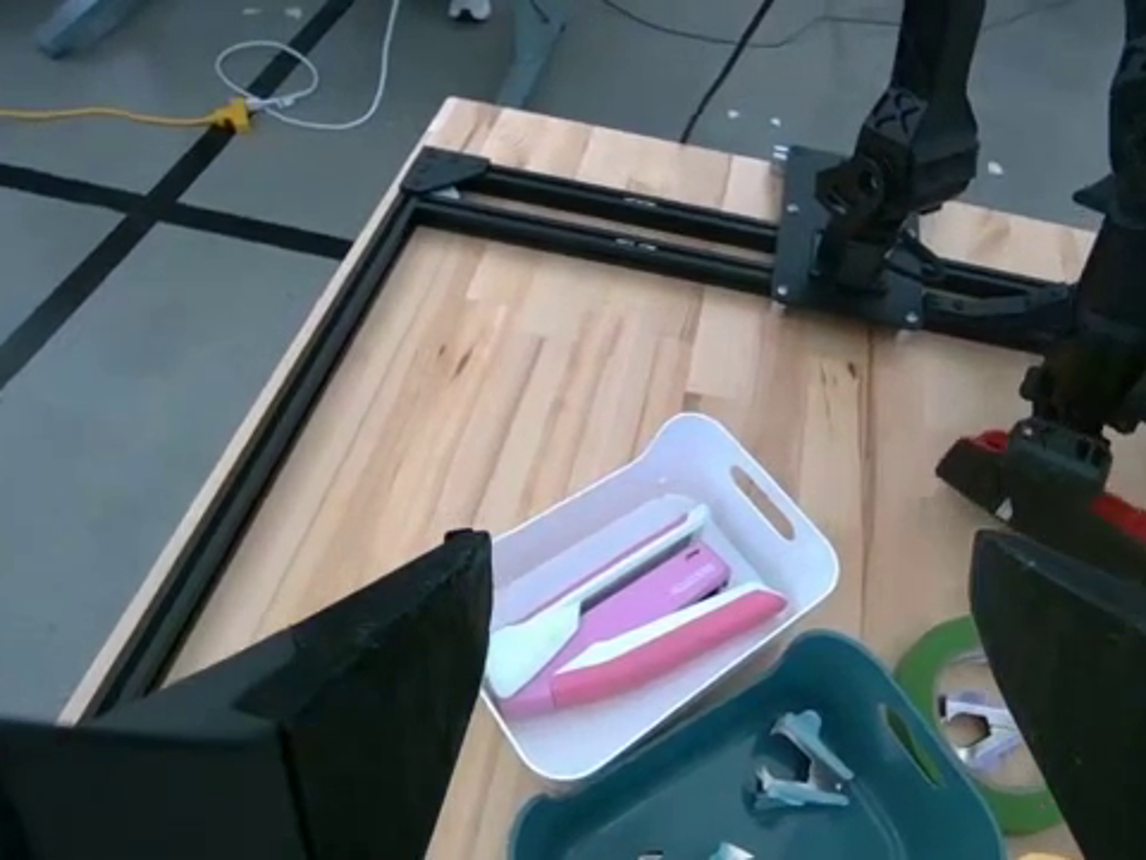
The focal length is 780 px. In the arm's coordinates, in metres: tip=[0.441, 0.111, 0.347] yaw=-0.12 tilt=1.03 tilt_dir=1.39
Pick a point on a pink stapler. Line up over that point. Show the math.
Pink stapler: pixel (660, 617)
Where the gripper would land: below the picture
Gap right in the picture ≈ 0.014 m
Gap up in the picture ≈ 0.146 m
Picture right, in the arm's axes = (cos(yaw), sin(yaw)) = (cos(-0.12), sin(-0.12)) = (0.993, -0.120)
Picture up, in the arm's axes = (-sin(yaw), cos(yaw)) = (0.120, 0.993)
Move = gap right × picture right + gap up × picture up = 0.014 × (0.993, -0.120) + 0.146 × (0.120, 0.993) = (0.031, 0.143) m
Goal = tip + move = (0.441, 0.111) + (0.031, 0.143) = (0.472, 0.254) m
Distance to move = √(0.031² + 0.143²) = 0.146 m
Lined up before moving (within 0.02 m)? 0.146 ≥ 0.02, so no
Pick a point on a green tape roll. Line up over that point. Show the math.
Green tape roll: pixel (1027, 813)
Where the gripper would land: below the picture
Gap right in the picture ≈ 0.221 m
Gap up in the picture ≈ 0.051 m
Picture right, in the arm's axes = (cos(yaw), sin(yaw)) = (cos(-0.12), sin(-0.12)) = (0.993, -0.120)
Picture up, in the arm's axes = (-sin(yaw), cos(yaw)) = (0.120, 0.993)
Move = gap right × picture right + gap up × picture up = 0.221 × (0.993, -0.120) + 0.051 × (0.120, 0.993) = (0.226, 0.024) m
Goal = tip + move = (0.441, 0.111) + (0.226, 0.024) = (0.667, 0.135) m
Distance to move = √(0.226² + 0.024²) = 0.227 m
Lined up before moving (within 0.02 m)? 0.227 ≥ 0.02, so no
